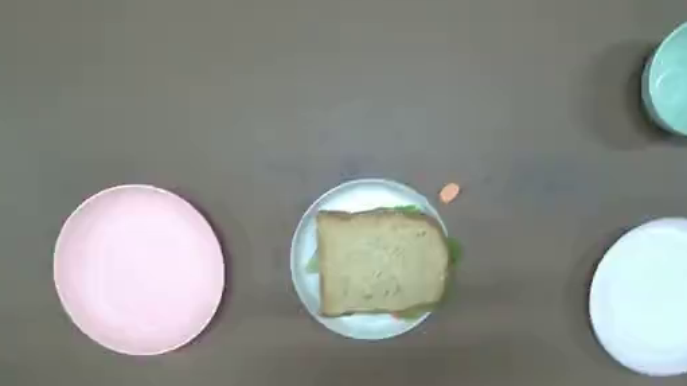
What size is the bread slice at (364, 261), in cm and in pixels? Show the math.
True size ≈ 13.8 cm
Edges: (319, 264), (448, 258)
Size in the image = √((448 − 319)² + (264 − 258)²) = 129 px
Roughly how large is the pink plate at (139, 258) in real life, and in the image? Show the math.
True size ≈ 19.6 cm
Edges: (54, 269), (223, 269)
Size in the image = 223 − 54 = 169 px
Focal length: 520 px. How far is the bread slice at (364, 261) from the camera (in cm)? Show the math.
Distance = focal length × true size / size in the image = 520 × 13.8 / 129 = 55.6 cm
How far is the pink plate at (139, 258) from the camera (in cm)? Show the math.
Distance = focal length × true size / size in the image = 520 × 19.6 / 169 = 60.3 cm
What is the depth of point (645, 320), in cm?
61.6
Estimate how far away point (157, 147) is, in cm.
60.8
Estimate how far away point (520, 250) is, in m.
0.615
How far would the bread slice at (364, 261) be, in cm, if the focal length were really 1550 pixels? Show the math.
Distance = focal length × true size / size in the image = 1550 × 13.8 / 129 = 165.8 cm
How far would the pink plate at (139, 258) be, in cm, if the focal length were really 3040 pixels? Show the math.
Distance = focal length × true size / size in the image = 3040 × 19.6 / 169 = 352.6 cm
